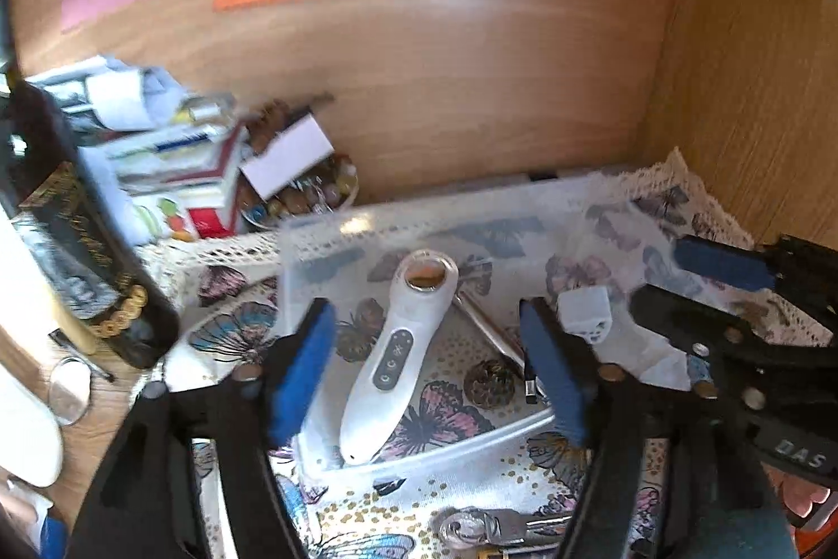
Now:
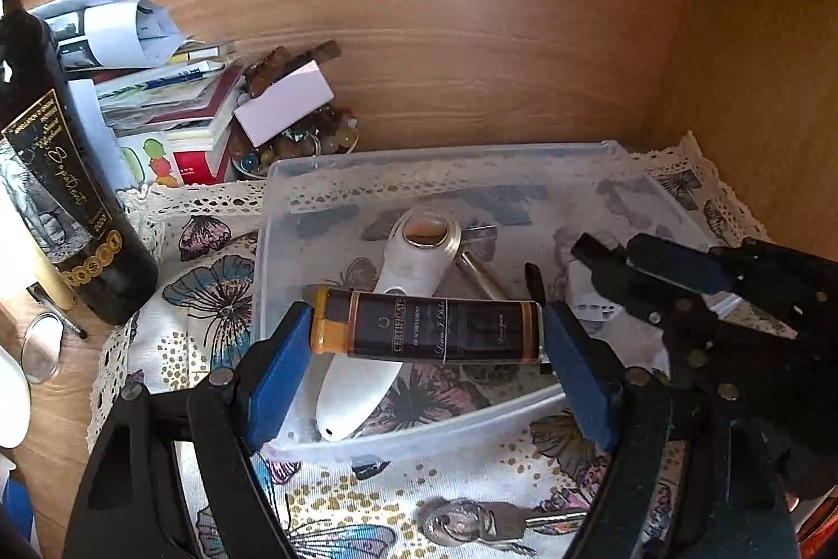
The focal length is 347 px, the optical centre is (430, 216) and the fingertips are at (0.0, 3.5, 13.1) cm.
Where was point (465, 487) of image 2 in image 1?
[472, 497]
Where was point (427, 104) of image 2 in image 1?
[421, 144]
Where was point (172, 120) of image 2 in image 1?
[183, 181]
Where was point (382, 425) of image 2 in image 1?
[397, 448]
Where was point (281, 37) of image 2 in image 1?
[278, 87]
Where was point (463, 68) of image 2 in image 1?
[453, 107]
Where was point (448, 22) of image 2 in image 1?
[437, 64]
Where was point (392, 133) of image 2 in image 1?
[389, 173]
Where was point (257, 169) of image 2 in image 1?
[266, 220]
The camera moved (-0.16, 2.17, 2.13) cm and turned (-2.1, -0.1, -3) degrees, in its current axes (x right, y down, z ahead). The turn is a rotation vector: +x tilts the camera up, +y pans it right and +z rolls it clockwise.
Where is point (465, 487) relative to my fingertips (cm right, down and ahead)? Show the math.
Same point in image 1: (472, 497)
Lens distortion: too large to triangulate
Estimated depth ≈ 12.8 cm
Right of the camera ≈ 1.6 cm
Down from the camera ≈ 13.0 cm
Offset = (right, down, depth) - fingertips = (1.6, 13.0, 12.8) - (0.0, 3.5, 13.1) = (1.6, 9.5, -0.3) cm
Between the fingers? no
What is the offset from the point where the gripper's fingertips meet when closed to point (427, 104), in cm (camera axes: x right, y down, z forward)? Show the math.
Same point in image 1: (421, 144)
Lens distortion: too large to triangulate
Estimated depth ≈ 33.6 cm
Right of the camera ≈ -0.3 cm
Down from the camera ≈ -11.2 cm
Offset = (right, down, depth) - fingertips = (-0.3, -11.2, 33.6) - (0.0, 3.5, 13.1) = (-0.3, -14.7, 20.5) cm
Between the fingers? no
